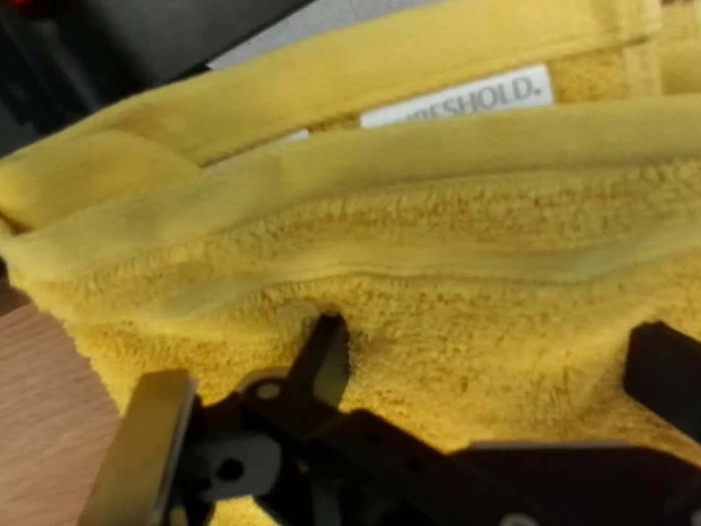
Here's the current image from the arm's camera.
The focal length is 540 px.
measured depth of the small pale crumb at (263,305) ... Not in this picture
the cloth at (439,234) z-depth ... 14 centimeters
